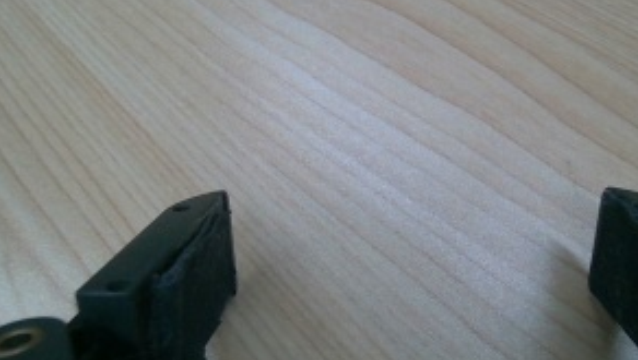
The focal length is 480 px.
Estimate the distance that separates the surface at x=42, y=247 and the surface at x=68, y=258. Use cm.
About 0.7 cm
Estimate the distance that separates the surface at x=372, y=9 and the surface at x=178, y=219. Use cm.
About 9.4 cm
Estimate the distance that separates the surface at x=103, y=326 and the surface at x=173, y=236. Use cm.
About 1.7 cm
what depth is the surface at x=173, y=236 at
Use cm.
About 7.5 cm
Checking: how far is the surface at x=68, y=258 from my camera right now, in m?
About 0.113 m
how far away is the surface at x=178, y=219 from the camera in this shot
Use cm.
About 8.1 cm
